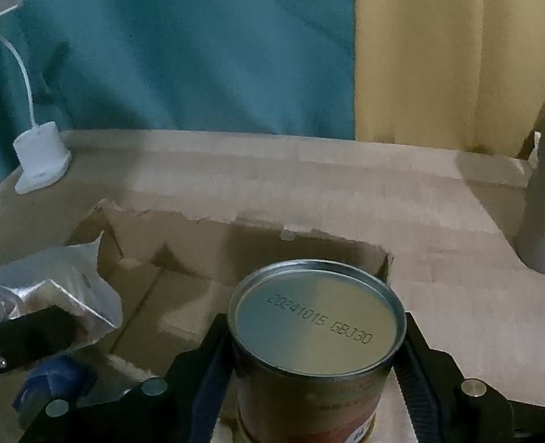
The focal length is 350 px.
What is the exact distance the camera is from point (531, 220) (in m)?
0.248

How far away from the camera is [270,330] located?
96 millimetres

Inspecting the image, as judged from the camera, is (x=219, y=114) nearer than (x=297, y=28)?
No

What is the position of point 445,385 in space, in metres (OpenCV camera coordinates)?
(0.042, 0.041, 0.072)

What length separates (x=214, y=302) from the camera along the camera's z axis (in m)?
0.282

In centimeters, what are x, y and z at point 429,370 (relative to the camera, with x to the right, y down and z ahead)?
(4.0, 3.9, 7.9)

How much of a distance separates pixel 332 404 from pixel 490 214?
0.327m

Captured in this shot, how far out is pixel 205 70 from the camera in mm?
460

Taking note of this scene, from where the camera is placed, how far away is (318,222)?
349mm

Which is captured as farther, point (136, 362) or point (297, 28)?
point (297, 28)

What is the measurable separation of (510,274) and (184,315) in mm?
289

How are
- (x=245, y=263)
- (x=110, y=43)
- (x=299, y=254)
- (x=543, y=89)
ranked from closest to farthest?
(x=299, y=254)
(x=245, y=263)
(x=543, y=89)
(x=110, y=43)

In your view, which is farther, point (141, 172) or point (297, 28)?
point (141, 172)

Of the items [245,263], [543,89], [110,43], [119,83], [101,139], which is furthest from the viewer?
[101,139]

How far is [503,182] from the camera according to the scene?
361mm

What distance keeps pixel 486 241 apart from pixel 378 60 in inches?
9.67

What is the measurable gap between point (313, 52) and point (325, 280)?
1.213 ft

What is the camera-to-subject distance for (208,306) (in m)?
0.279

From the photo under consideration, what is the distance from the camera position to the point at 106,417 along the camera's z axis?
0.070 m

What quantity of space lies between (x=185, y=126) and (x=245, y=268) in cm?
35.8

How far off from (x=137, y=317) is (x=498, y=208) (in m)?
0.383

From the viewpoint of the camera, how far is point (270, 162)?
44.8cm

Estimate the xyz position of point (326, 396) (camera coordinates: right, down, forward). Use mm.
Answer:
(13, 47, 84)
